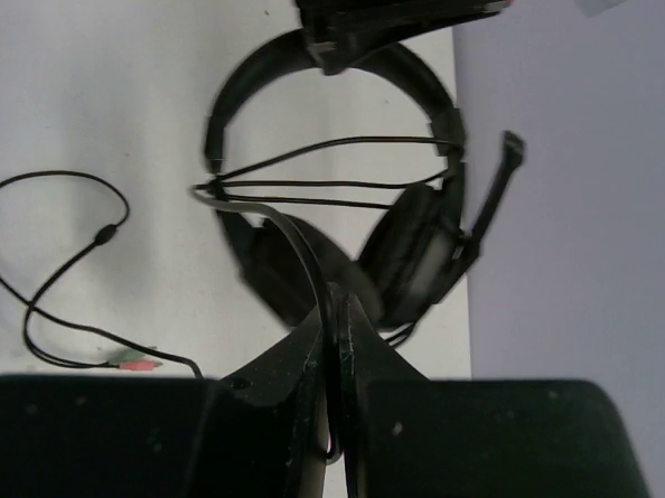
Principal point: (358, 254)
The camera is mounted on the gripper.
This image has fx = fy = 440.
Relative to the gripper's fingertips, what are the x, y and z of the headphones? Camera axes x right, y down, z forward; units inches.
(1.4, -0.5, 4.1)
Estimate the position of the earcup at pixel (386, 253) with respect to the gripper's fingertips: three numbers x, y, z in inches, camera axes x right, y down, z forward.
(0.9, -0.7, 4.2)
